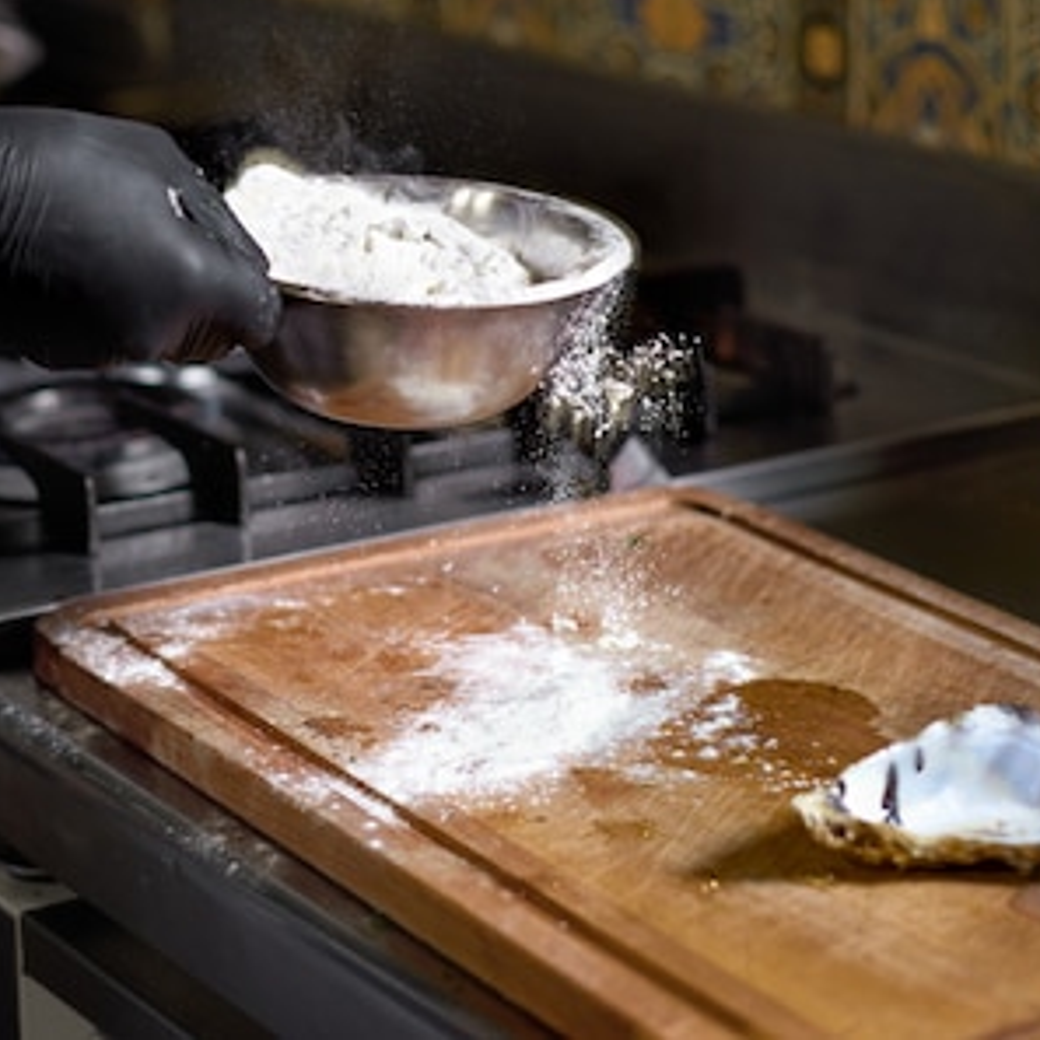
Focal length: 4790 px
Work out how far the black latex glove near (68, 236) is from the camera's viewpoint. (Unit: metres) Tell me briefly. Somewhere near 1.53 metres.
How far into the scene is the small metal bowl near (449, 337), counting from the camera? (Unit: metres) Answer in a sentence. It's about 1.59 metres away.
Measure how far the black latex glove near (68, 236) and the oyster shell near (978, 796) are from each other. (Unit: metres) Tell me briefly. Close to 0.34 metres.
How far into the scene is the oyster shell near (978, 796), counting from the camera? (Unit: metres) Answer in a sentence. It's about 1.50 metres away.
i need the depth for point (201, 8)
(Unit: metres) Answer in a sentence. I'd say 2.60 metres.
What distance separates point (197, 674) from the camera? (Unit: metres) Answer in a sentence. The depth is 1.63 metres.
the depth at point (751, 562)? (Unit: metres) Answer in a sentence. That's 1.73 metres.
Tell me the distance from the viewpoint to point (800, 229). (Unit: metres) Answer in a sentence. The camera is 2.12 metres from point (800, 229).
